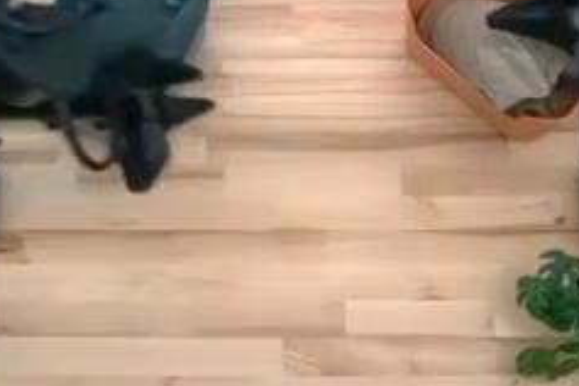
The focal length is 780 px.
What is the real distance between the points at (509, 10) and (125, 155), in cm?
36.0
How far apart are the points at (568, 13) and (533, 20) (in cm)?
3.0
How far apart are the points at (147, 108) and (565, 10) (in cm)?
36.0
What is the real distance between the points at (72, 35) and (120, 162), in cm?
12.5
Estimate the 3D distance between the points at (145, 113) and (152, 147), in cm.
4.1
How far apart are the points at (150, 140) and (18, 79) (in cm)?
11.8
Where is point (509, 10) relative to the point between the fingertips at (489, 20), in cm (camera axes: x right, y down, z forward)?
1.4, -0.8, -1.3
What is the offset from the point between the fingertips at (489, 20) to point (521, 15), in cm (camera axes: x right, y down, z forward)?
2.0, -0.2, -2.8
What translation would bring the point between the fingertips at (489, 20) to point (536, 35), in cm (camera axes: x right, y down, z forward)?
3.6, 1.5, -1.9
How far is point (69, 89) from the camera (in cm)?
59.3
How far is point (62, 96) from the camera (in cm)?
59.8
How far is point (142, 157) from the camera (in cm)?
58.7
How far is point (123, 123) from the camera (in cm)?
62.5
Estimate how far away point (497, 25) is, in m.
0.708
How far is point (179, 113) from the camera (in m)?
0.655
